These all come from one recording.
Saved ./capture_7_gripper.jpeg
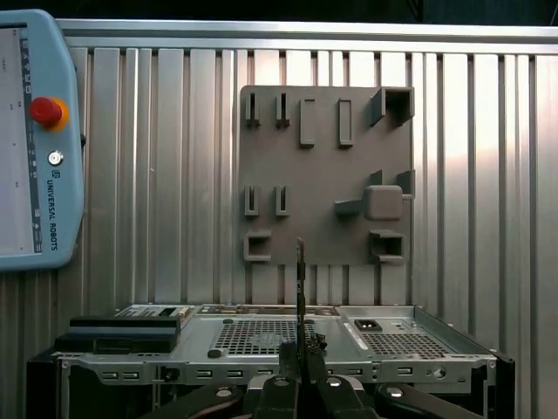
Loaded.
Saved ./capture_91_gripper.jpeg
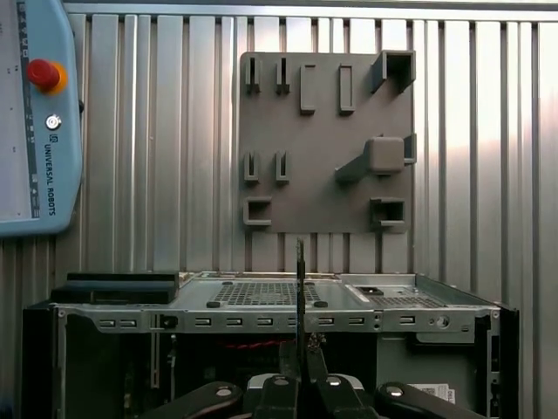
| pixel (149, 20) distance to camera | 41.9 cm |
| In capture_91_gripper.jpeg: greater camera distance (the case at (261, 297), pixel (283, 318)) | the case at (261, 297) |
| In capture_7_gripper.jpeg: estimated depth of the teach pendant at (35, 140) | 38.4 cm |
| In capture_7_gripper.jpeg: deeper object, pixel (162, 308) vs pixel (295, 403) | pixel (162, 308) |
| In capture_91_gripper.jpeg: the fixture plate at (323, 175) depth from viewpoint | 41.4 cm |
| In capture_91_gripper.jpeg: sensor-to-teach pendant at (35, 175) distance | 38.3 cm |
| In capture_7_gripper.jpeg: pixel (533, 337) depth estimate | 42.7 cm |
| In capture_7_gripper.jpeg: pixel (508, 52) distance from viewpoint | 43.3 cm |
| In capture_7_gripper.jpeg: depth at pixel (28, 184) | 38.7 cm |
